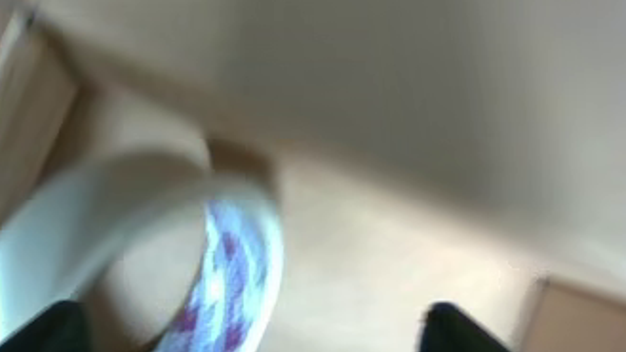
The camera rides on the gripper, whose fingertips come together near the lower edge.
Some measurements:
To line up with the tape roll, the gripper must shift left.
Aligning the fingers with the tape roll, as seen in the wrist camera, takes a vertical move of 80mm down.
